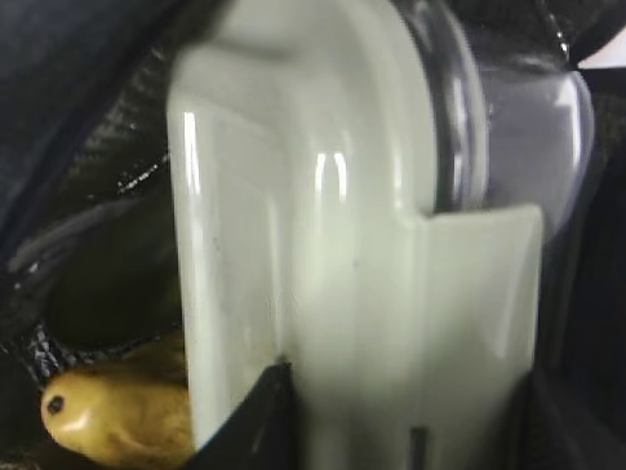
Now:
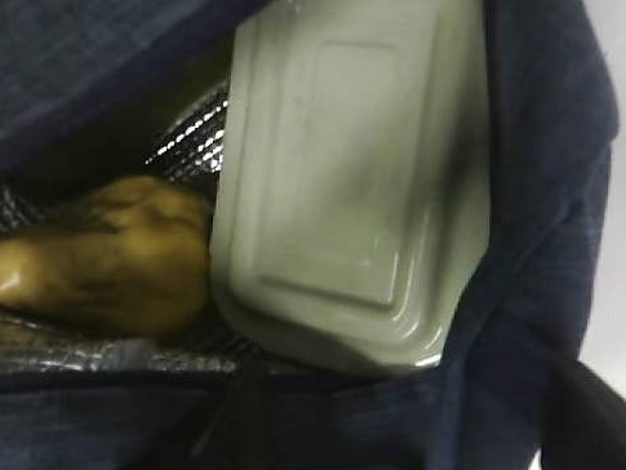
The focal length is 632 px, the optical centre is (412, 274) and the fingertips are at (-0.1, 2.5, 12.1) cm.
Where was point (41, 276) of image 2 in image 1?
[106, 426]
